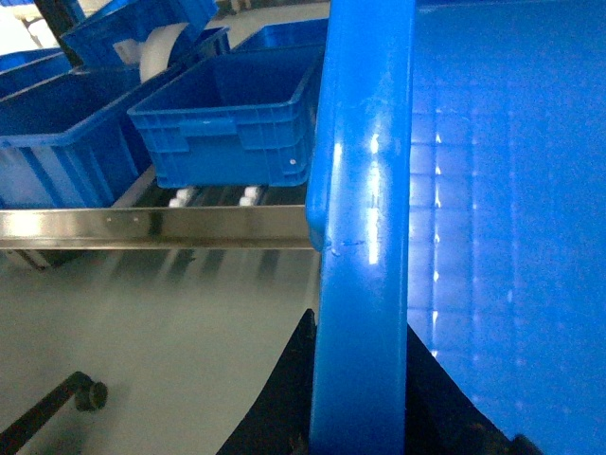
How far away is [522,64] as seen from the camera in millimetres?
252

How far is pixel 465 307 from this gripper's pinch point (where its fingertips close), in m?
0.13

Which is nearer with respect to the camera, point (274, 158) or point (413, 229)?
point (413, 229)

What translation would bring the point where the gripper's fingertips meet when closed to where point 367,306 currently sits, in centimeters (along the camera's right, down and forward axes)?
(0.1, -1.0, -3.3)

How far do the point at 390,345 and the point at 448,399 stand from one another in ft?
0.05

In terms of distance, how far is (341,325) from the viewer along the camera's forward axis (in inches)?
2.64

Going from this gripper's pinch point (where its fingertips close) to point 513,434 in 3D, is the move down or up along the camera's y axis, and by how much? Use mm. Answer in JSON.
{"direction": "down", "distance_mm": 80}

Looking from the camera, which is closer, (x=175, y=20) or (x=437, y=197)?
(x=437, y=197)

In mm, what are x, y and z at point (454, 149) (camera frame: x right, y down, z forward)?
(84, -51, 225)

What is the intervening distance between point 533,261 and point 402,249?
182mm

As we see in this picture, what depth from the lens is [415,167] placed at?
23.9cm

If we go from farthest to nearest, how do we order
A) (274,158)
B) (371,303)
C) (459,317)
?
(274,158) → (459,317) → (371,303)

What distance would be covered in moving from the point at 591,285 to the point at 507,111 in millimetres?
116

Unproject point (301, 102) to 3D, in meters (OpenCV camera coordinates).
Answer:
(-0.017, -0.221, 0.634)

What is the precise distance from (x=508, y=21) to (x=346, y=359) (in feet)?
0.96

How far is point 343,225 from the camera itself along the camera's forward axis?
7.2 centimetres

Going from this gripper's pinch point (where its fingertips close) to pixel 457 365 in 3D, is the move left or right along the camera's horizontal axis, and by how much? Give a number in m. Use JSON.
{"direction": "right", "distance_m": 0.070}

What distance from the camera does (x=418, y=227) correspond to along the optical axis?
236mm

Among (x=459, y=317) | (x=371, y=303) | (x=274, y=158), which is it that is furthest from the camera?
(x=274, y=158)

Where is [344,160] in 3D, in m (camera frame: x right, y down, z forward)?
(0.006, -0.015, 0.076)

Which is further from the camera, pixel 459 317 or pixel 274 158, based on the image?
pixel 274 158

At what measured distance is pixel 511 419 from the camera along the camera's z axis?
19.7 centimetres

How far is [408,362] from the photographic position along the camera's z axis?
75 millimetres

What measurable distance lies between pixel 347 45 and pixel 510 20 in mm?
252

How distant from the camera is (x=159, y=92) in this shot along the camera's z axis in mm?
732

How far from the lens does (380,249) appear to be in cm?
7.0

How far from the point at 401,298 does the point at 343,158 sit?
0.095ft
